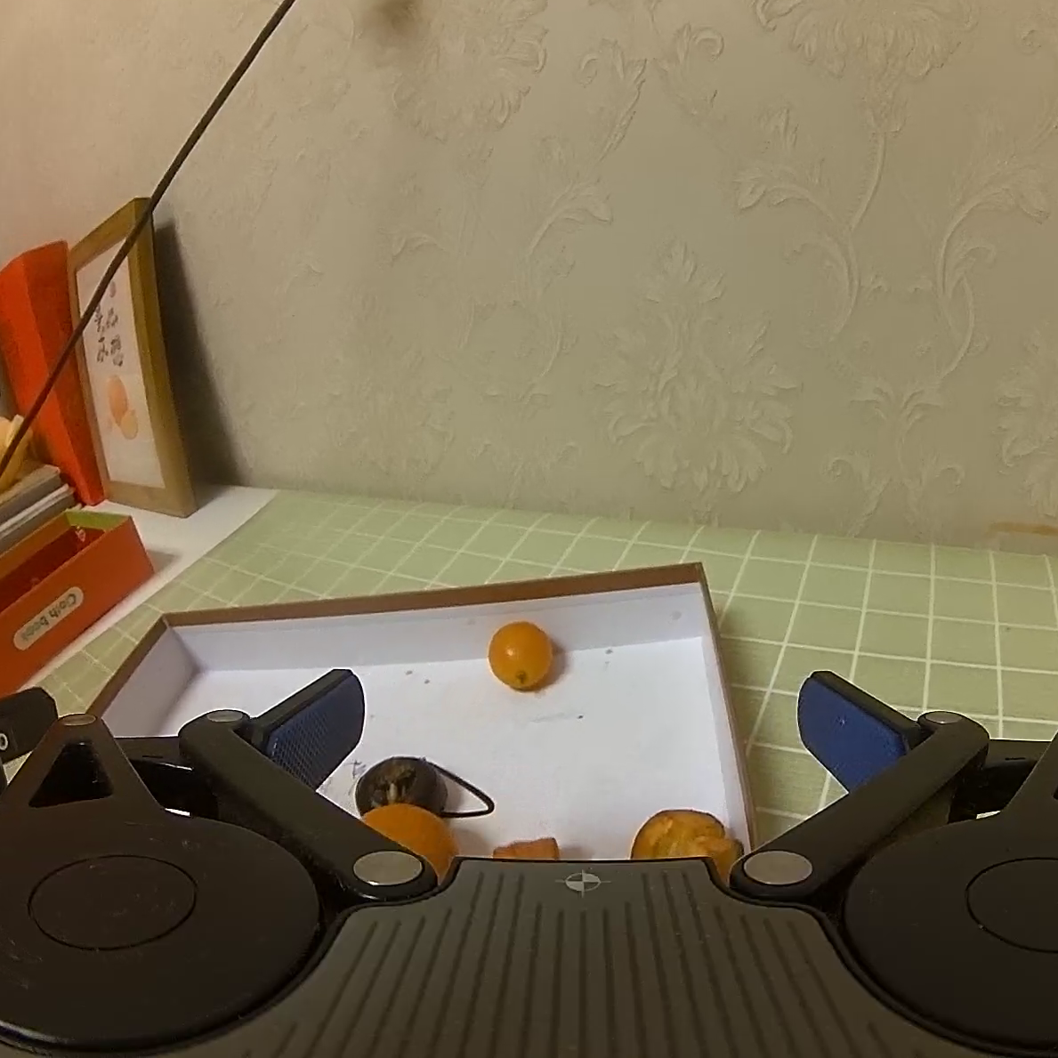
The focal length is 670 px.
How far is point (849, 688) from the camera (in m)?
0.118
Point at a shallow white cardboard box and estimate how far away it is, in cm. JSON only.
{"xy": [625, 734], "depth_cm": 28.7}
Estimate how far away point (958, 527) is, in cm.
37.9
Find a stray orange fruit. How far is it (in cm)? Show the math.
Location: (521, 654)
Edge pixels: (509, 686), (531, 623)
Span in pixels = sqrt((531 - 509)^2 + (686 - 623)^2) = 67 px
Real span: about 3.3 cm
Distance = focal length * real span / span in pixels = 670 * 3.3 / 67 = 33.0 cm
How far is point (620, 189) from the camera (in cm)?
37.5
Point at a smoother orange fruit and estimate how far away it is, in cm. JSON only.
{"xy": [413, 827], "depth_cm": 21.1}
